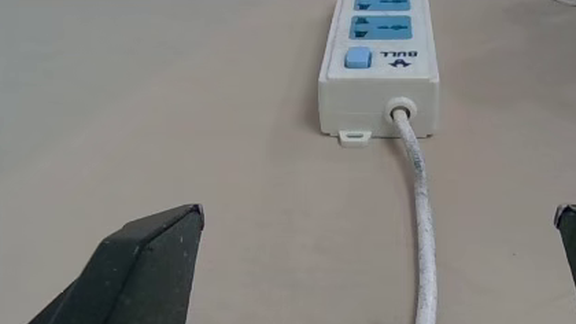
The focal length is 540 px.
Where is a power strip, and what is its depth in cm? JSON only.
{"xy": [379, 69], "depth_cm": 24.6}
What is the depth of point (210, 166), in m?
0.261
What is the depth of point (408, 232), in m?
0.214
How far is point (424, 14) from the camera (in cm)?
29.2
